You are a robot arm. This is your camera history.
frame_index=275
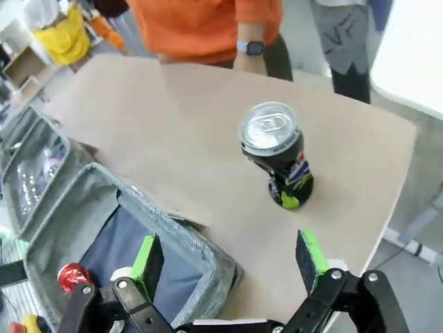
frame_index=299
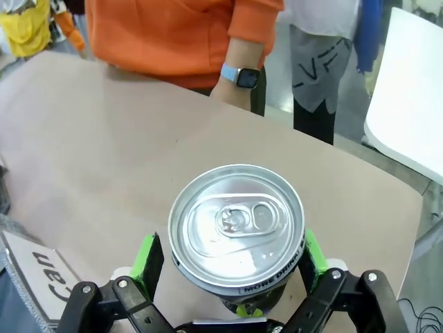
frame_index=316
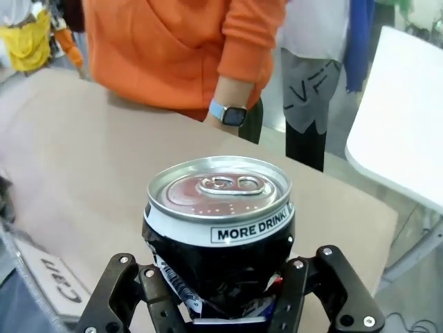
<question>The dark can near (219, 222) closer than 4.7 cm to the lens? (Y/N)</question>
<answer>N</answer>
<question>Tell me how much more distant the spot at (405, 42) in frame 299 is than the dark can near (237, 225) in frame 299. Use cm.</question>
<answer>From the camera, the spot at (405, 42) in frame 299 is more distant than the dark can near (237, 225) in frame 299 by 39.8 cm.</answer>
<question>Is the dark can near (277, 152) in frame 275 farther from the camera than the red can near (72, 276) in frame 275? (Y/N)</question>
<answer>N</answer>
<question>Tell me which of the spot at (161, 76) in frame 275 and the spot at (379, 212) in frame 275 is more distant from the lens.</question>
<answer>Measured from the camera, the farther of the spot at (161, 76) in frame 275 and the spot at (379, 212) in frame 275 is the spot at (161, 76) in frame 275.</answer>
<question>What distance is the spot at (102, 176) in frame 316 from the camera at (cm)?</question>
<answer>The spot at (102, 176) in frame 316 has a depth from the camera of 33.9 cm.</answer>
